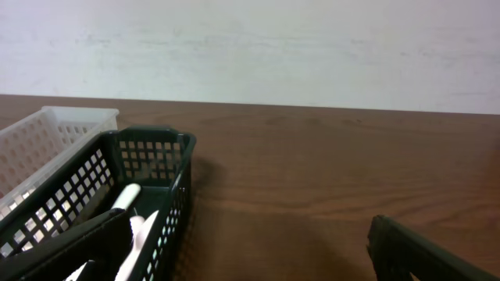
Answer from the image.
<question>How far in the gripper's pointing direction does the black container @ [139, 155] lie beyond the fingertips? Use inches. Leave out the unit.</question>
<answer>8.9</answer>
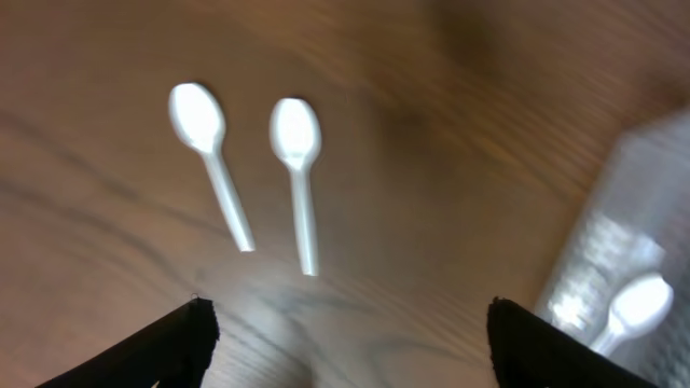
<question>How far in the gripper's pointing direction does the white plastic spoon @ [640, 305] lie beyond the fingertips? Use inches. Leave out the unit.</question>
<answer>7.4</answer>
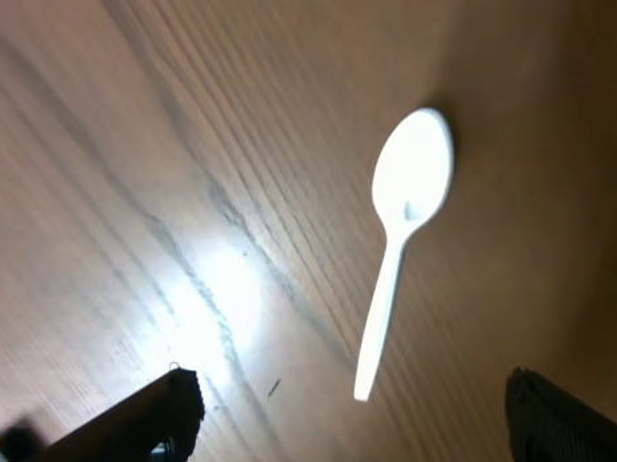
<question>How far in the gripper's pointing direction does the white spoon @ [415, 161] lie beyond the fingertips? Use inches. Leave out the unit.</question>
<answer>5.6</answer>
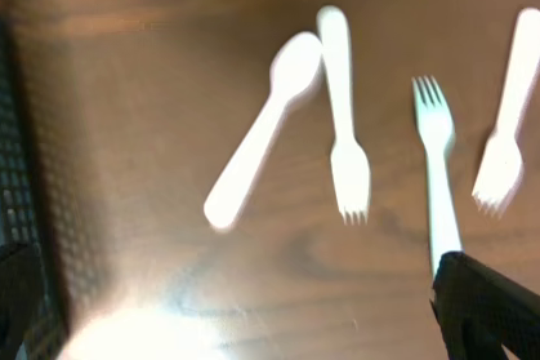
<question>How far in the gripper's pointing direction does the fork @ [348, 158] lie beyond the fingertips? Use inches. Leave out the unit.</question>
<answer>8.3</answer>
